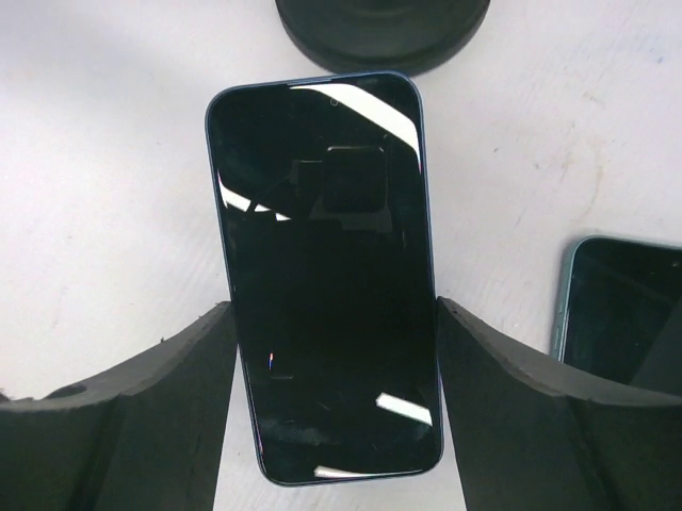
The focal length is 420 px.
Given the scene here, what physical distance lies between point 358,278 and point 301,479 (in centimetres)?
7.9

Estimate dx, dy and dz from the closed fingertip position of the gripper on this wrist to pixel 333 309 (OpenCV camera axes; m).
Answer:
(-0.002, -0.001, -0.007)

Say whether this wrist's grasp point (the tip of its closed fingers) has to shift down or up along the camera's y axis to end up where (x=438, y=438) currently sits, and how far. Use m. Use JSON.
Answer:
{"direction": "down", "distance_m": 0.047}

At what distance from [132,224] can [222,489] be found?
13.7cm

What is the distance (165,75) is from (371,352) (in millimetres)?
187

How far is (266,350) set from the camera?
0.14 meters

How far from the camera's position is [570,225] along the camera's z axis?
0.20m

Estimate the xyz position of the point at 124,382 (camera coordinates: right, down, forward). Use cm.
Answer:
(-4.2, 2.4, 8.0)

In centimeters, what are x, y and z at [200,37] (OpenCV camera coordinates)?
(-7.7, -12.2, 22.5)

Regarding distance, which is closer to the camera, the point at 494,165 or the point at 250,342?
the point at 250,342

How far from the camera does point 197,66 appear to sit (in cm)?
22.2

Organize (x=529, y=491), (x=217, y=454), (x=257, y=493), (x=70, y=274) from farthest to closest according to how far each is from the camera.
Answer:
(x=70, y=274) > (x=257, y=493) > (x=217, y=454) > (x=529, y=491)

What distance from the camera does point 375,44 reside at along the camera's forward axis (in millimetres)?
204

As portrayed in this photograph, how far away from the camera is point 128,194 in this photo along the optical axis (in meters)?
0.21

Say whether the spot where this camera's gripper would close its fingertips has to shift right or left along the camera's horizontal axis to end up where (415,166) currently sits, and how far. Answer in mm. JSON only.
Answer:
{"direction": "right", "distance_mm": 25}

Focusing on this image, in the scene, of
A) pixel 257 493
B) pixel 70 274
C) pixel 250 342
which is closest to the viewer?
pixel 250 342

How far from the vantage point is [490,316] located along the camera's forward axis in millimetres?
191

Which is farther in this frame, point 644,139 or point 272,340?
point 644,139

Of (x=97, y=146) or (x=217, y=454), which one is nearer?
(x=217, y=454)

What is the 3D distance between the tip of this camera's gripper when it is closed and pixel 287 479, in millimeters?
67

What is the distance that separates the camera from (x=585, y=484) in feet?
0.20

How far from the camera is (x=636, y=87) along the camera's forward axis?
0.20 m

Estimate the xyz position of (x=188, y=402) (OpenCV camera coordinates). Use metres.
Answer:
(-0.036, 0.033, 0.097)

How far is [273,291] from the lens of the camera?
14.2cm

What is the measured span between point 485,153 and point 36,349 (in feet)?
0.80

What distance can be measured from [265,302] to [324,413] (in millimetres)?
45
